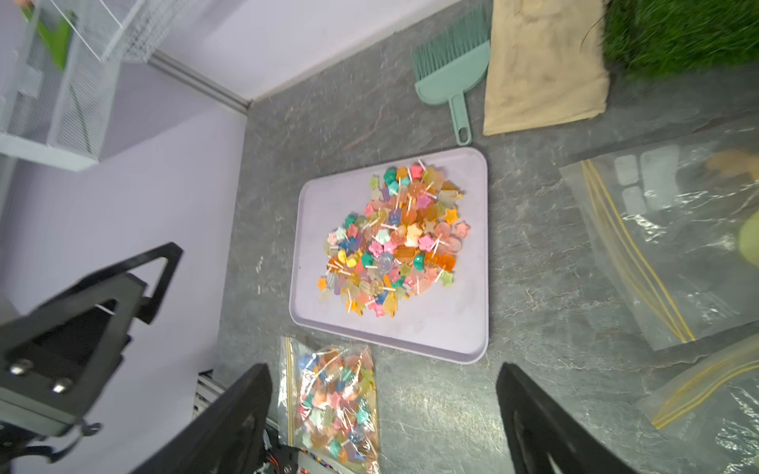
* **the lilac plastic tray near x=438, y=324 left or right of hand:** right
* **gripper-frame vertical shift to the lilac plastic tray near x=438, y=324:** down: 7 in
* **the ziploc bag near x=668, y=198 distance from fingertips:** 13 in
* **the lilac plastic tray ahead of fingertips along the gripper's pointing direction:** 8 in
